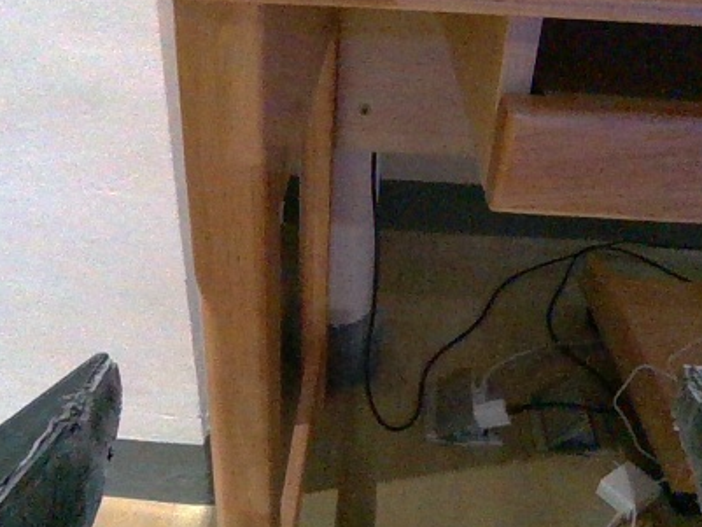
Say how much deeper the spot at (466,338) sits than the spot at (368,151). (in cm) 39 cm
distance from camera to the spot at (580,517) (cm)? 96 cm
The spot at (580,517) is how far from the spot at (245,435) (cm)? 70 cm
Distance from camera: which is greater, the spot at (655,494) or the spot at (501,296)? the spot at (501,296)
